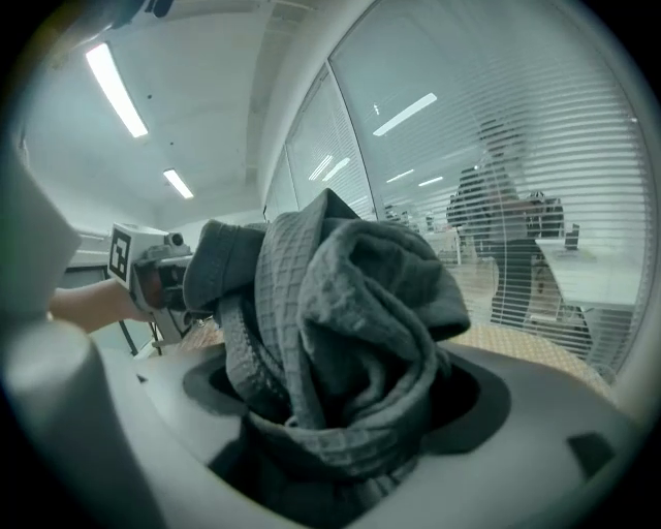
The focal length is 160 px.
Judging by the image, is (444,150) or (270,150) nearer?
(444,150)

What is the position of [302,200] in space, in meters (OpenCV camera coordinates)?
(-0.316, -0.652, 1.551)

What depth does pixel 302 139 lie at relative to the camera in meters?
1.22

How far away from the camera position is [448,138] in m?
0.39

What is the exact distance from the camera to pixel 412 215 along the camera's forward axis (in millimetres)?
633

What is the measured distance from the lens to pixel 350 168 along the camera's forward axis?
840 mm

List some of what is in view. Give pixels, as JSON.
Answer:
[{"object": "grey bumpy cloth", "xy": [352, 310]}]

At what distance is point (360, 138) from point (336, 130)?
0.26 m

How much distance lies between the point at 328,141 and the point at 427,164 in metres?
0.74

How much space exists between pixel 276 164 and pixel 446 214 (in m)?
2.27

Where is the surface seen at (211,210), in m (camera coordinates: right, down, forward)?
(-3.138, -1.375, 3.339)

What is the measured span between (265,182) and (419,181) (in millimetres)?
3013

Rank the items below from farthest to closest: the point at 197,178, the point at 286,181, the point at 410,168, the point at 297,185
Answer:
the point at 197,178 → the point at 286,181 → the point at 297,185 → the point at 410,168

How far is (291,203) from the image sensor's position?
5.987 feet

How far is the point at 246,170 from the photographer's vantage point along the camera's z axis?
3.25 m

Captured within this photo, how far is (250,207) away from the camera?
373.0 cm

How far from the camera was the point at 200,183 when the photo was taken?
2.90 metres
